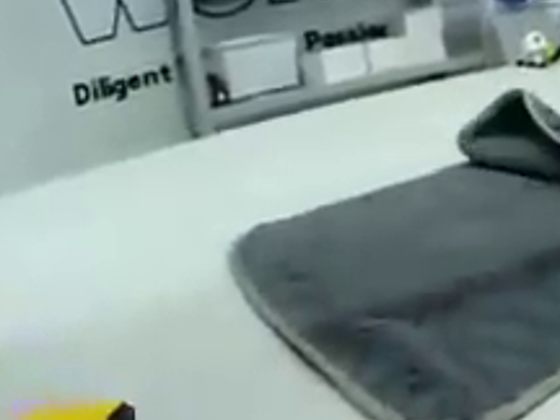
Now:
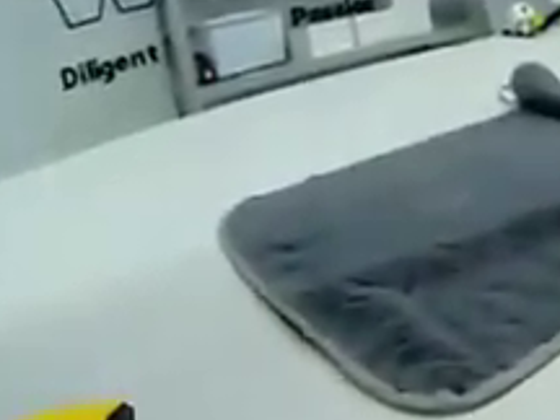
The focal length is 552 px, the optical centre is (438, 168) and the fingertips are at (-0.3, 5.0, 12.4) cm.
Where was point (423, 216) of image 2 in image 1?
[434, 248]
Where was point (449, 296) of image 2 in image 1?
[459, 329]
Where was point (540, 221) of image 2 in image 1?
[550, 255]
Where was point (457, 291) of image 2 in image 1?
[467, 324]
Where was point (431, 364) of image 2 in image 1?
[439, 394]
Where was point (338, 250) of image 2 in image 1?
[349, 279]
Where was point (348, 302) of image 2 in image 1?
[358, 332]
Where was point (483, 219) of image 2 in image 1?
[493, 252]
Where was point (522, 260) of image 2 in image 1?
[531, 294]
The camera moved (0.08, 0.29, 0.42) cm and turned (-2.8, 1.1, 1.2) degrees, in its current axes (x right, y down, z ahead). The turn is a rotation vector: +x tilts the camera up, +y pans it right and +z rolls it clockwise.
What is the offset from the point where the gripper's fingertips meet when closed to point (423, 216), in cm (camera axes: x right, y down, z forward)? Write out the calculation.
Same point in image 1: (434, 248)
Lens distortion: small
Corrected for the turn = (434, 248) rotated by (2.8, -1.1, -1.2) degrees = (425, 221)
Parallax in y = 221 - 216 = 5 px, too small to triangulate
Depth: about 35.8 cm
Right of the camera = (x - centre x) * depth / focal length = (423 - 438) * 35.8 / 552 = -1.0 cm
Down from the camera = (y - centre y) * depth / focal length = (216 - 168) * 35.8 / 552 = 3.1 cm
Offset = (right, down, depth) - fingertips = (-1.0, 3.1, 35.8) - (-0.3, 5.0, 12.4) = (-0.7, -1.9, 23.4) cm
Between the fingers? no
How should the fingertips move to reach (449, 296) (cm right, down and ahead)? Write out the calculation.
Same point in image 1: (459, 329)
Lens distortion: small
Corrected for the turn = (459, 329) rotated by (2.8, -1.1, -1.2) degrees = (451, 300)
Parallax in y = 300 - 296 = 4 px, too small to triangulate
Depth: about 25.8 cm
Right of the camera = (x - centre x) * depth / focal length = (449 - 438) * 25.8 / 552 = 0.5 cm
Down from the camera = (y - centre y) * depth / focal length = (296 - 168) * 25.8 / 552 = 6.0 cm
Offset = (right, down, depth) - fingertips = (0.5, 6.0, 25.8) - (-0.3, 5.0, 12.4) = (0.8, 1.0, 13.4) cm
Between the fingers? no
